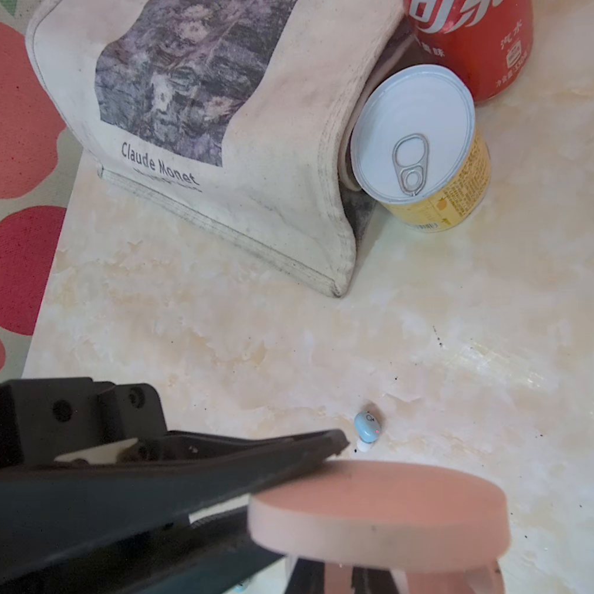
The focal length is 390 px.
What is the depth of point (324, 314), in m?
0.319
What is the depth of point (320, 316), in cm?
32.1
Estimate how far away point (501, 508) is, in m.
0.080
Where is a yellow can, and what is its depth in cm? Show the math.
Position in the image: (419, 151)
Opposite edges: (354, 170), (478, 133)
Apparent size = √((478 - 354)² + (170 - 133)²) = 129 px
Physical size ≈ 7.1 cm
Depth = focal length × physical size / apparent size = 390 × 7.1 / 129 = 21.5 cm
